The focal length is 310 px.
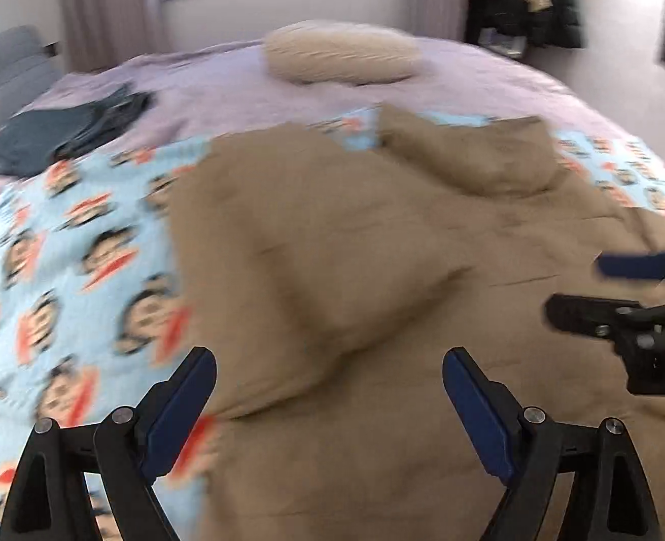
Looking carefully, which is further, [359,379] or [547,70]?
[547,70]

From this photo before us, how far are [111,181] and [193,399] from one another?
0.382 m

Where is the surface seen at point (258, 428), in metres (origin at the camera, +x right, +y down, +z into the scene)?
(-0.041, 0.090, 0.158)

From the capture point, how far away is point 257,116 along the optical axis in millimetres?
456

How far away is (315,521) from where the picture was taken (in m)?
0.117

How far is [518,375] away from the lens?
6.49 inches

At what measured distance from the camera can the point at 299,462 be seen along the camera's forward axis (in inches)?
5.59

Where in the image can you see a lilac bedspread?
(225, 85)

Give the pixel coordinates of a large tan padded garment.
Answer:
[377,273]

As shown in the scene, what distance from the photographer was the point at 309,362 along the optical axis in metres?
0.166

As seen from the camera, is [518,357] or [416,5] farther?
[416,5]

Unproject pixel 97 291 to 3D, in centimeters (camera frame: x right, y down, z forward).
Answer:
(-22.1, 2.1, 23.3)

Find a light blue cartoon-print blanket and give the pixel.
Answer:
(47, 273)

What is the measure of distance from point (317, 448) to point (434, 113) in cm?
49.7

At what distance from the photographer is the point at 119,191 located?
0.319m

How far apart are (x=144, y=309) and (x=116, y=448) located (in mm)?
202

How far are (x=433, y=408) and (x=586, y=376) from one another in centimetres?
12.0

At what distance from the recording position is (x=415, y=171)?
27.6cm

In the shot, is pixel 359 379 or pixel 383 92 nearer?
pixel 359 379

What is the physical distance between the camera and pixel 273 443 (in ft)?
0.494

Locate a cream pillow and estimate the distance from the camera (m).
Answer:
[342,52], 0.494 m
